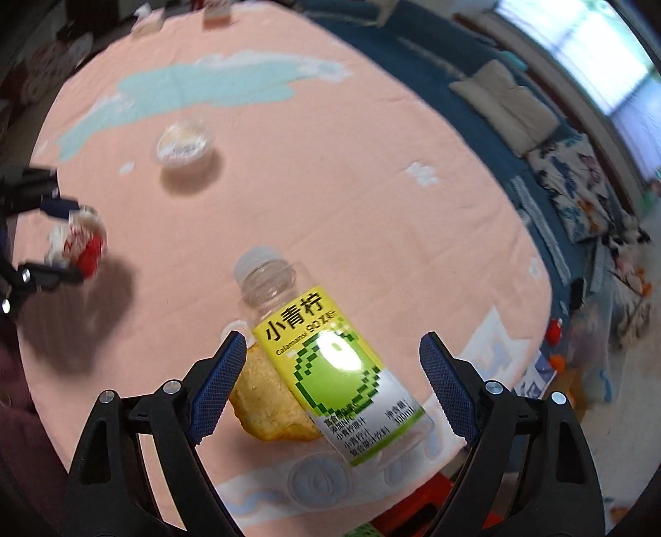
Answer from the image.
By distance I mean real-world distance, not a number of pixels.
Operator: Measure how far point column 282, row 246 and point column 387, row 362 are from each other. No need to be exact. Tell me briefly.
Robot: That's roughly 5 in.
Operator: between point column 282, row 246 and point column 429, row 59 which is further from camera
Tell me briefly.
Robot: Point column 429, row 59 is further.
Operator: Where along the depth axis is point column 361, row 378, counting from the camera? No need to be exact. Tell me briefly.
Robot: About 5 in.
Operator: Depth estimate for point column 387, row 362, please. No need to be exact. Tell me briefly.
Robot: Estimated at 8 in.
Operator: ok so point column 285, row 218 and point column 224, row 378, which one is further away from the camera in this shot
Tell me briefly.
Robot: Point column 285, row 218 is further.
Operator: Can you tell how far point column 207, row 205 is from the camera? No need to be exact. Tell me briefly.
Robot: Estimated at 8 in.
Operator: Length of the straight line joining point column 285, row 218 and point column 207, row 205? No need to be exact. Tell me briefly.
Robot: About 3 in.
